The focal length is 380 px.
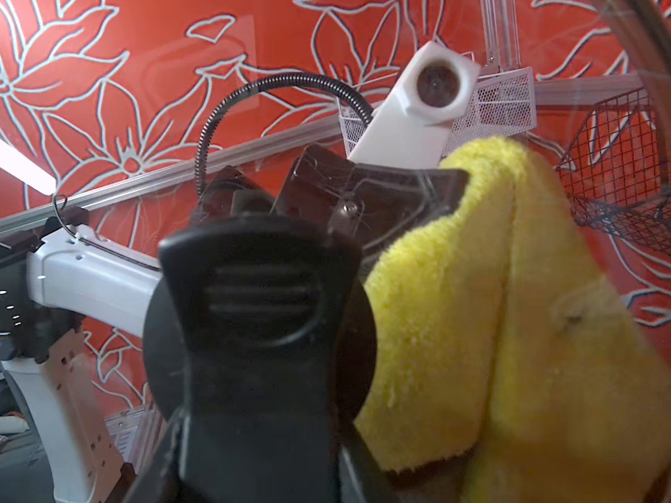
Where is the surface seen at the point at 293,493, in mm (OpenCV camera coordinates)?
(-8, 41, 74)

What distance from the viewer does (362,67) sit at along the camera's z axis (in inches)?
26.75

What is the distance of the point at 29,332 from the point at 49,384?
0.05 m

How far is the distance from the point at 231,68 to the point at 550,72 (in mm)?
516

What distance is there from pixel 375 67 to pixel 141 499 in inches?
28.30

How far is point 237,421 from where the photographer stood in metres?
0.08

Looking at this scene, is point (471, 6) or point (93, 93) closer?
point (93, 93)

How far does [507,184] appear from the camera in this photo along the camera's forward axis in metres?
0.14

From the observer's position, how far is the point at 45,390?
33.2cm

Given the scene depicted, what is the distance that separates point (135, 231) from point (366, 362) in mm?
687

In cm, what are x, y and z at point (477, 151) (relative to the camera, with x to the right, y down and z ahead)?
(5.0, -3.5, 14.9)

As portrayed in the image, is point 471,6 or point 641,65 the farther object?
point 471,6

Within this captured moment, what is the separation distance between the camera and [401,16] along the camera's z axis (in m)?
0.67

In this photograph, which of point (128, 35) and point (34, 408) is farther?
point (128, 35)

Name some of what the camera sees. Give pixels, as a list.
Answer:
- cloth (494,347)

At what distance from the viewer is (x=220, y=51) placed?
0.61 meters

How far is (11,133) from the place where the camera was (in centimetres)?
55.6

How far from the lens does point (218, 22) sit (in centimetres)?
59.1
